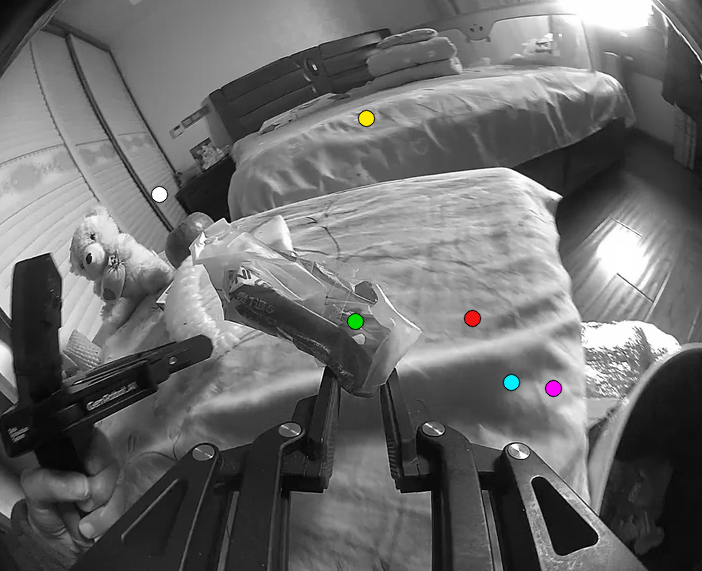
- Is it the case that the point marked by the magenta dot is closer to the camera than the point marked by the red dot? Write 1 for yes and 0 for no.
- 1
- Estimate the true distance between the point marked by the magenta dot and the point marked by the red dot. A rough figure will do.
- 66 mm.
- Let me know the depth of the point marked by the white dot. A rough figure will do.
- 1565 mm.
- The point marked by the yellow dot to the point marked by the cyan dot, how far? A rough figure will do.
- 570 mm.
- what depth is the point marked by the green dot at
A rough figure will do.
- 110 mm.
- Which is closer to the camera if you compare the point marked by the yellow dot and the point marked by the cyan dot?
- The point marked by the cyan dot.
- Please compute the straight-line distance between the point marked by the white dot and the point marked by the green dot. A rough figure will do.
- 2062 mm.
